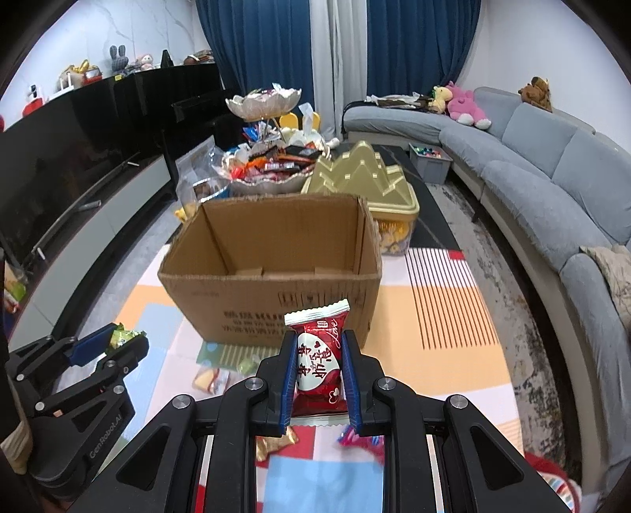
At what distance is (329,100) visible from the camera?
2046 mm

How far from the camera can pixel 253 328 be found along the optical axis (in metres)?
0.279

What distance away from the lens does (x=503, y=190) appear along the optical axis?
0.800 m

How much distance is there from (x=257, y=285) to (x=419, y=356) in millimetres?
237

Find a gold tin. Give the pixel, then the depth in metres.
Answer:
(363, 178), 0.366 metres

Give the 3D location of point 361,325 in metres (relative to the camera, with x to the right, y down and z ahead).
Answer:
(0.047, 0.060, 0.263)

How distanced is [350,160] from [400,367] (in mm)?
321

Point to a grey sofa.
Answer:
(552, 166)

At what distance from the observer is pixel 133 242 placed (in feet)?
4.074

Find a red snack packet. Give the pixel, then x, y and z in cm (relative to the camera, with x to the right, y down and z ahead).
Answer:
(318, 367), at (0.0, 4.3, 10.4)

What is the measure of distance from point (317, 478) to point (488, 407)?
23.9 centimetres

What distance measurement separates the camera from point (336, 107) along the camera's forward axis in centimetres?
208.4

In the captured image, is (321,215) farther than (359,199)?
Yes

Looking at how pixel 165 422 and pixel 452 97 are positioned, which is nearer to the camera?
pixel 165 422

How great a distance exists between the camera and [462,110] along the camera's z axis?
1.532 m

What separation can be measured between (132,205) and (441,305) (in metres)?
1.604

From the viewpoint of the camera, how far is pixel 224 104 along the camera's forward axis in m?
1.780

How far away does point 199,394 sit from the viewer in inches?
10.68

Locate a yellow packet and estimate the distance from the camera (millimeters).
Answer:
(211,381), 276 millimeters

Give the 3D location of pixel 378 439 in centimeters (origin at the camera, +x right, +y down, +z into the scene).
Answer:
(6.2, 17.4, 20.4)

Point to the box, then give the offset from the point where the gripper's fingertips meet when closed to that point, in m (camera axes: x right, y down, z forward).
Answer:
[272, 292], offset (-0.044, -0.017, 0.093)

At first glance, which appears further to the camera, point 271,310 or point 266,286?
point 271,310
